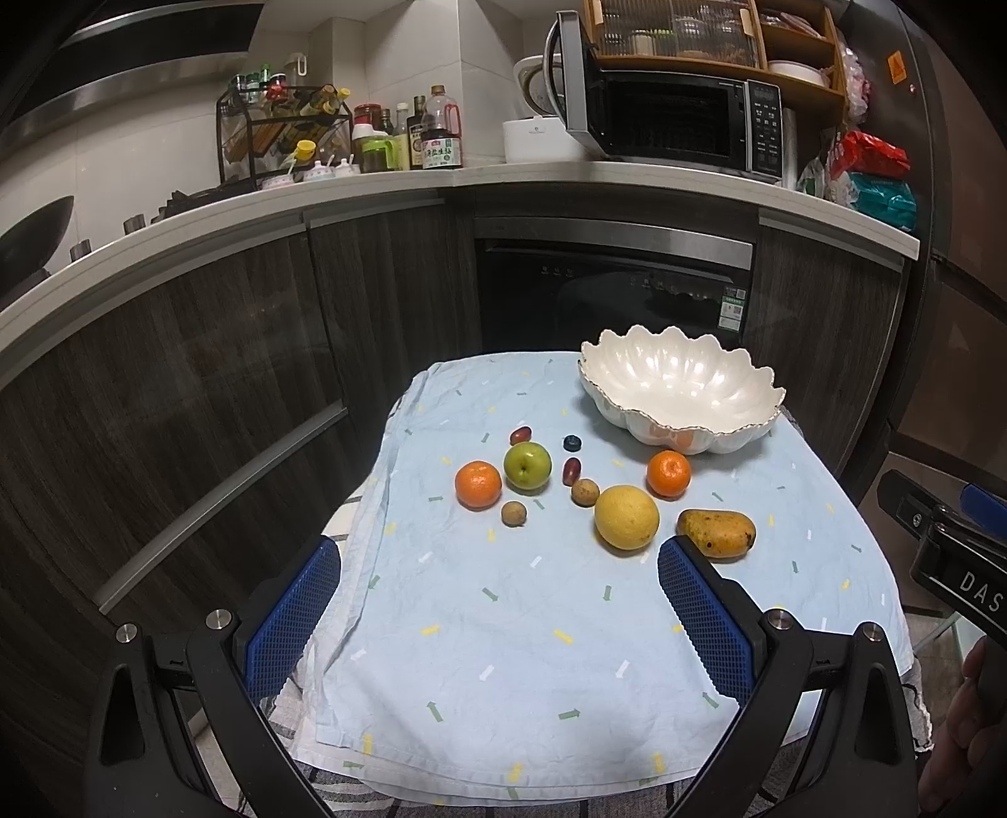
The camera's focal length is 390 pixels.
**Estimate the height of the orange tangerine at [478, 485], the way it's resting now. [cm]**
3.3cm

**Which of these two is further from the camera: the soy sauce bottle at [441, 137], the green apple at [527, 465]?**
the soy sauce bottle

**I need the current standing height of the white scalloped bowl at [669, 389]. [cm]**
6.4cm

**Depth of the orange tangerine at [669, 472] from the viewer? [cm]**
35.6cm

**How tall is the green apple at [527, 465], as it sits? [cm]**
4.0cm

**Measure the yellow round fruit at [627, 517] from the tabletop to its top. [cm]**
4.6cm

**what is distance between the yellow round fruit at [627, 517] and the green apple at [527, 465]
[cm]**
11.2cm

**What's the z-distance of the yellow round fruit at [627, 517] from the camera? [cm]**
29.7cm

